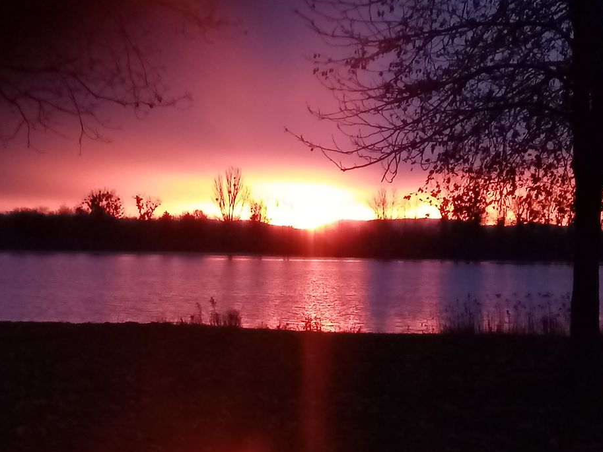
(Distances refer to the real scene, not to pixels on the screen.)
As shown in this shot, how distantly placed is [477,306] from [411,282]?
588 inches

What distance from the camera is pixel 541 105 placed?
836cm

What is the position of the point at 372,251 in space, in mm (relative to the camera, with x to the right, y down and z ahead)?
(5280, 1859, 49985)

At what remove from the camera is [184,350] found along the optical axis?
32.9ft

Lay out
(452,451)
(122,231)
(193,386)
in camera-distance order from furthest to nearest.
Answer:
1. (122,231)
2. (193,386)
3. (452,451)

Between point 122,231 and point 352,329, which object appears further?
point 122,231

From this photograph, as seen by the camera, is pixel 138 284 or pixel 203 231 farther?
pixel 203 231

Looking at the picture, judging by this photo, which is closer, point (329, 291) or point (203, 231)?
point (329, 291)

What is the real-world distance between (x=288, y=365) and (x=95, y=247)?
151 ft

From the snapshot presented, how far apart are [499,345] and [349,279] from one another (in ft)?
76.2

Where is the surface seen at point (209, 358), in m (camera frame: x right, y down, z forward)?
(-1.31, 1.90, 9.64)

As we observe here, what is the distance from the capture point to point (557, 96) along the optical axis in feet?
30.6

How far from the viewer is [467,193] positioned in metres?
9.51

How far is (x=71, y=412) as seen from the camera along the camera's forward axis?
729 cm

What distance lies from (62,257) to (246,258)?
13.6 meters

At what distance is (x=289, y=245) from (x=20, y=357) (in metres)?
45.2

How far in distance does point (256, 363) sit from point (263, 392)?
1.18 m

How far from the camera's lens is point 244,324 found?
16820 mm

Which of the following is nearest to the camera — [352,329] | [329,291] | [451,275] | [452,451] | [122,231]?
[452,451]

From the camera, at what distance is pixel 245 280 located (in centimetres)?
3213

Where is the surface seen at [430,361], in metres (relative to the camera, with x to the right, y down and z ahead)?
(1.90, 2.00, 9.96)

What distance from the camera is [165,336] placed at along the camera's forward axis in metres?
10.8

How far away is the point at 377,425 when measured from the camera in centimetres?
741
